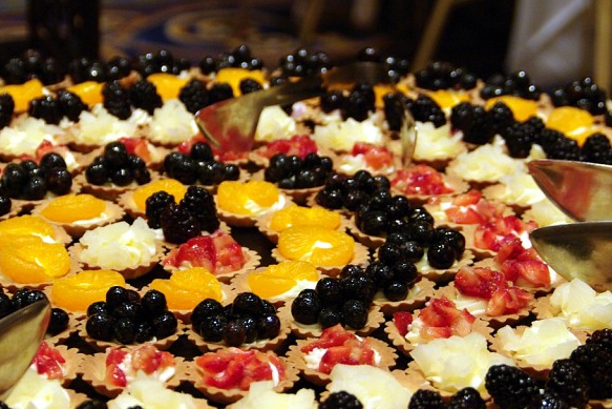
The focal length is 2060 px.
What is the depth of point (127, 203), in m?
1.294
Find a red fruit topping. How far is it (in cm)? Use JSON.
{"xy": [239, 369], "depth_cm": 107.5}
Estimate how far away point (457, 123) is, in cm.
139.9
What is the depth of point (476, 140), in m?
1.390
